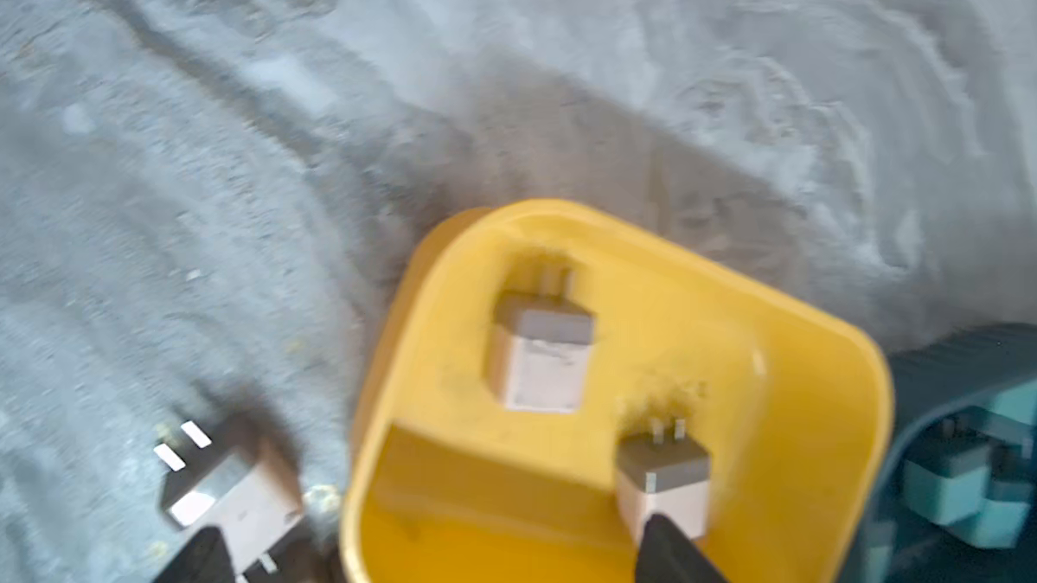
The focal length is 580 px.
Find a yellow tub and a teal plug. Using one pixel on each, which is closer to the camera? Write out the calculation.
Yellow tub: pixel (486, 546), depth ≈ 28.1 cm
Teal plug: pixel (947, 459), depth ≈ 34.6 cm
Comparison: 28.1 < 34.6
Closer: yellow tub
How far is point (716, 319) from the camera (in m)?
0.31
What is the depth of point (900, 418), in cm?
28.5
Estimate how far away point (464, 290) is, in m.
0.27
